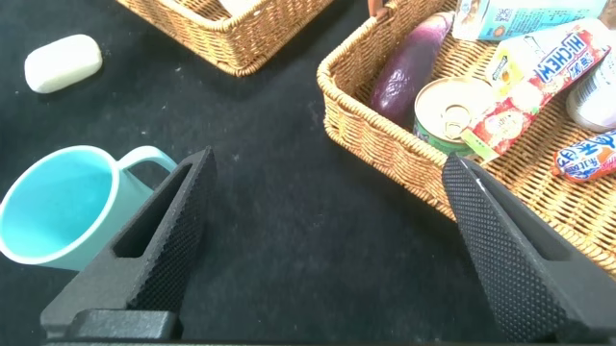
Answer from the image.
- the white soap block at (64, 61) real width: 56 millimetres
